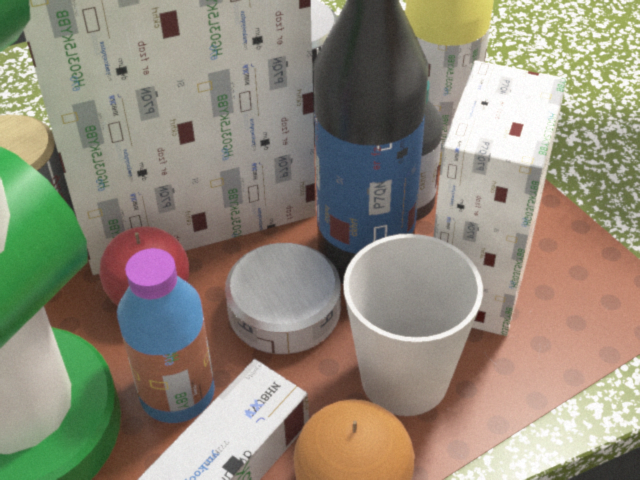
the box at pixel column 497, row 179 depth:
633 mm
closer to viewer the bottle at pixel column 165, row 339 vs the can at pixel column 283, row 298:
the bottle
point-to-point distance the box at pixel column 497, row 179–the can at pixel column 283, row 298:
185 mm
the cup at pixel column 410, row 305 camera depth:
710 mm
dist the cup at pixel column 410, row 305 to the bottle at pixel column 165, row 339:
181 mm
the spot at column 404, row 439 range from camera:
622 mm
